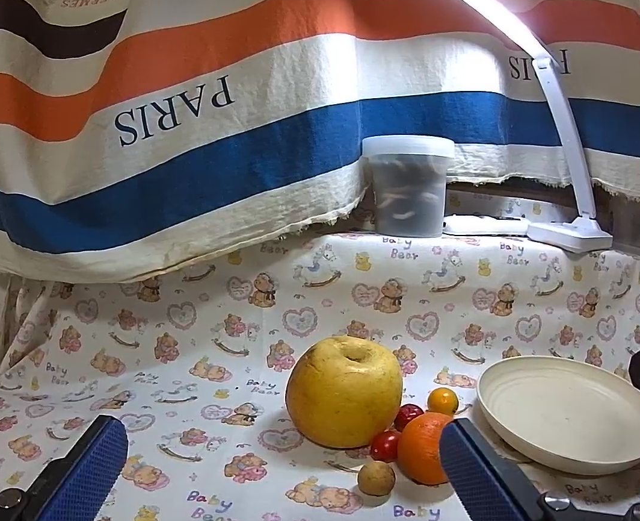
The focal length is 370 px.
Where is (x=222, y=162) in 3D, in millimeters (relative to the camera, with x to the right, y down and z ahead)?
(-91, -95, 336)

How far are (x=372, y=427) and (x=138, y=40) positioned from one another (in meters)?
0.398

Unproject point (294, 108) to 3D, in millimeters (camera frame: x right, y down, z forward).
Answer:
(-22, -147, 336)

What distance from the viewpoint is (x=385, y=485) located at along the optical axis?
19.7 cm

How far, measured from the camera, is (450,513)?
0.181m

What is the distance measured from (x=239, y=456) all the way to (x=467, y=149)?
0.400 metres

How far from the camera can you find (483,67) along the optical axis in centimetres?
36.9

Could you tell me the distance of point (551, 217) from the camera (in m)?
0.469

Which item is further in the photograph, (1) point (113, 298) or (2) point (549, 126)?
(2) point (549, 126)

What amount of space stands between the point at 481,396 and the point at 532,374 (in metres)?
0.103

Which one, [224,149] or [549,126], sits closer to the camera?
[224,149]

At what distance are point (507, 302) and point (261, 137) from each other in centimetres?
31.2

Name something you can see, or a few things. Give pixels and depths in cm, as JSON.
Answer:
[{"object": "yellow apple", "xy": [344, 391], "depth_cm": 23.6}]

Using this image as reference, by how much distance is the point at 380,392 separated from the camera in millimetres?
240

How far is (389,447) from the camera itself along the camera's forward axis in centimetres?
23.2

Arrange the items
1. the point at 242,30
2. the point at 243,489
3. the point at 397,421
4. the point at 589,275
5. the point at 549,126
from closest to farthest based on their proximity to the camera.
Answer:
the point at 243,489
the point at 397,421
the point at 242,30
the point at 589,275
the point at 549,126

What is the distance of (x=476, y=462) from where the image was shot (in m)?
0.081

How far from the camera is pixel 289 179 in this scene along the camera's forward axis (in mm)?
342
